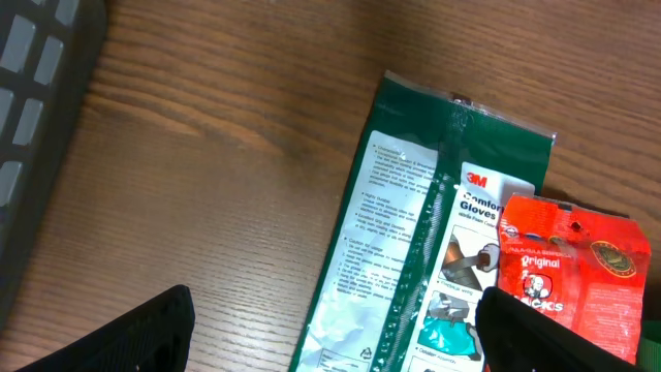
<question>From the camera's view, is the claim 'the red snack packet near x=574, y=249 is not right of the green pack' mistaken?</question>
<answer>Yes</answer>
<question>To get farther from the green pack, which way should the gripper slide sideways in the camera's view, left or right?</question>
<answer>Left</answer>
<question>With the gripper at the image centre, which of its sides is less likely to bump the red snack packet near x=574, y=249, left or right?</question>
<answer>Left</answer>
